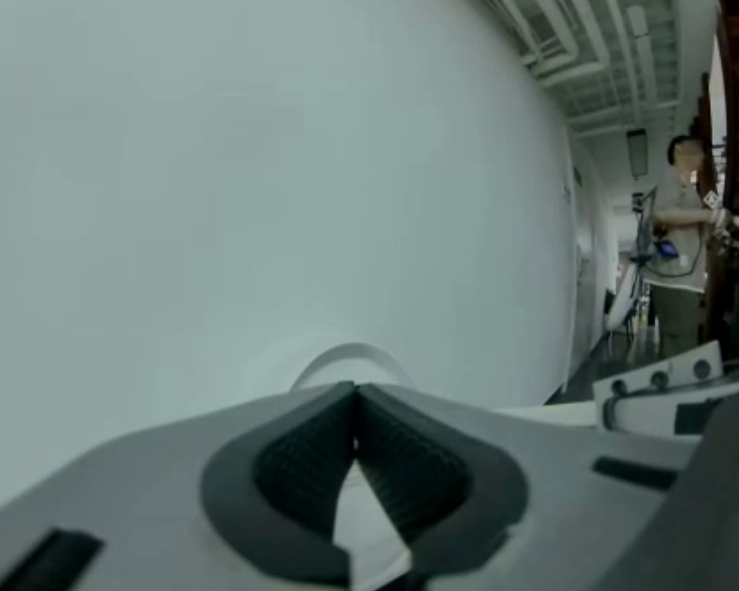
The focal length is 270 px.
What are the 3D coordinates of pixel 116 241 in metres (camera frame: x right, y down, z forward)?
(-0.361, -0.063, 0.292)

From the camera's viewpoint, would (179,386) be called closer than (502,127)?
Yes

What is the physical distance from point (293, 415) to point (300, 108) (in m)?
0.540

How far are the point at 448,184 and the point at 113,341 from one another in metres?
0.836

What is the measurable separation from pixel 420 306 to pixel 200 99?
64.2 cm

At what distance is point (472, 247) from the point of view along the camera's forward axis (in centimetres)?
81.5

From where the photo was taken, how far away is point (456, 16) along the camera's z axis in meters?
0.744

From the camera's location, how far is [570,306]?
1777 millimetres

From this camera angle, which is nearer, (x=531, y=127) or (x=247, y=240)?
(x=247, y=240)

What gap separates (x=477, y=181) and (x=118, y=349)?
101.1cm

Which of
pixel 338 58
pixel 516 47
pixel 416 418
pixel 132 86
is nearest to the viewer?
pixel 416 418

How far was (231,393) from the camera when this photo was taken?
0.418m

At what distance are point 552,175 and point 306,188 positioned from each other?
5.579ft

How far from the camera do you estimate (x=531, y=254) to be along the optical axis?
1.158m

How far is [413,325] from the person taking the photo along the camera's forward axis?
669mm

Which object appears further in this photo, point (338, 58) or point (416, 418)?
point (338, 58)

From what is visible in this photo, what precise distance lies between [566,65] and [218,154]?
2194 millimetres

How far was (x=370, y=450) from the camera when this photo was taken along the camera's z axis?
108mm

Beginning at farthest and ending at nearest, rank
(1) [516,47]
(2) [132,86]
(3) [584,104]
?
(3) [584,104] > (1) [516,47] > (2) [132,86]

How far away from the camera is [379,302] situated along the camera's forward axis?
59.4cm

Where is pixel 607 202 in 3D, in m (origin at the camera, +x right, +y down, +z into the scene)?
(3.891, -1.344, 3.395)

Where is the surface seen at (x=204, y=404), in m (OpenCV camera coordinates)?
(-0.264, 0.186, 0.392)

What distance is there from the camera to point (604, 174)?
9.515 ft
